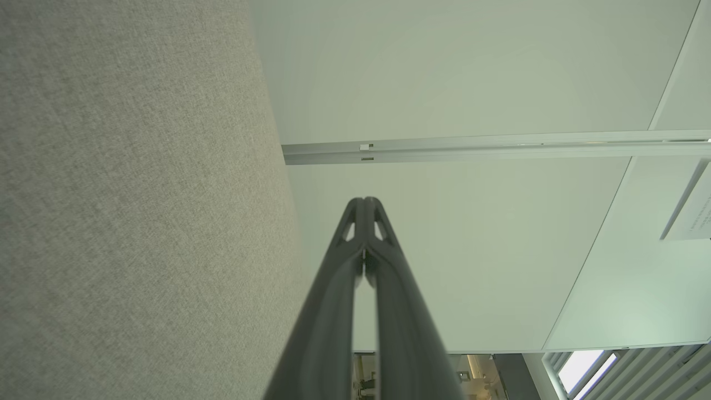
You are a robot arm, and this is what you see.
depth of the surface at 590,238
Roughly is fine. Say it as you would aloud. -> eighty centimetres
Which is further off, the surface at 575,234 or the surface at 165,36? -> the surface at 575,234
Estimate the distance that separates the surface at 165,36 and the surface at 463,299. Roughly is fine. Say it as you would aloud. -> one hundred nine centimetres
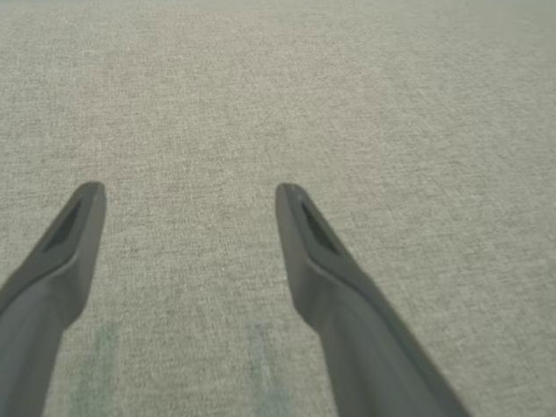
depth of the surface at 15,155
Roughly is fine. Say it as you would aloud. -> seventeen centimetres
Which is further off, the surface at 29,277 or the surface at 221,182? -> the surface at 221,182
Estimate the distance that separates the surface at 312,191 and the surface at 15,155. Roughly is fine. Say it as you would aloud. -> thirteen centimetres
